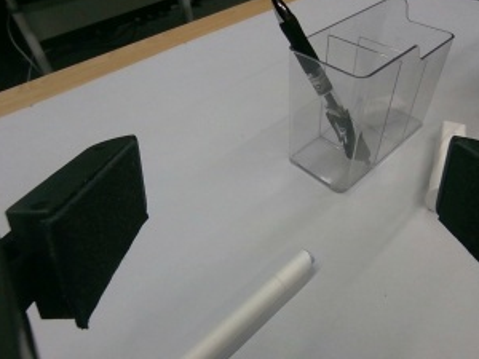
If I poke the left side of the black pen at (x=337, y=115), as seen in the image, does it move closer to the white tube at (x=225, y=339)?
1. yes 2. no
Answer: 2
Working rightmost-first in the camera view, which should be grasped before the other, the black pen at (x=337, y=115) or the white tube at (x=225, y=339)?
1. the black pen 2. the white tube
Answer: 1
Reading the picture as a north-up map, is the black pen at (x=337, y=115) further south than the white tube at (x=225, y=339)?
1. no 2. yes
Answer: 1
